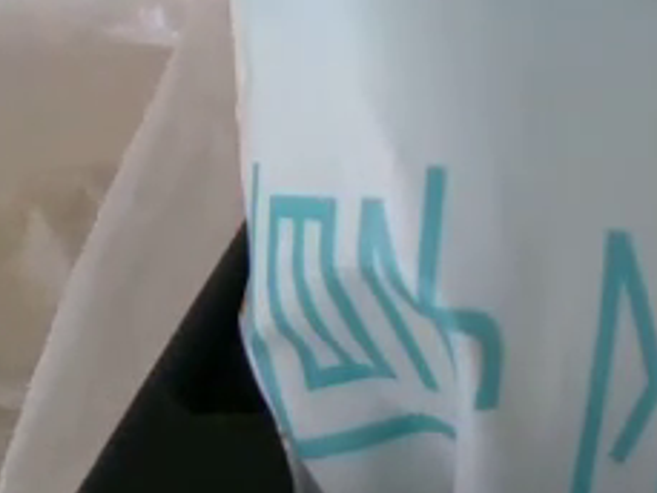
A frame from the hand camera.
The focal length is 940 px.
**Question:** Determine whether point (96, 276) or point (411, 24) is closer to the camera.
**Answer:** point (411, 24)

**Question:** Determine whether point (385, 331) or point (139, 313) is closer to the camera.
**Answer:** point (385, 331)

**Question:** Need depth of point (535, 1) from the camera. Answer in centimeters.
**Answer:** 6.8

**Question:** Is the separation between point (624, 491) and the camera under 10cm? Write 1 for yes and 0 for no.
**Answer:** 1

**Question:** How far into the scene is point (575, 462), counting from the camera? Answer in centimeters.
**Answer:** 7.3

**Question:** Length of the straight line joining point (385, 331) and point (624, 491)? Answer in centimeters.
**Answer:** 2.3

**Question:** Distance between point (535, 1) and point (139, 313) please
Answer in centimeters.
**Answer:** 18.4

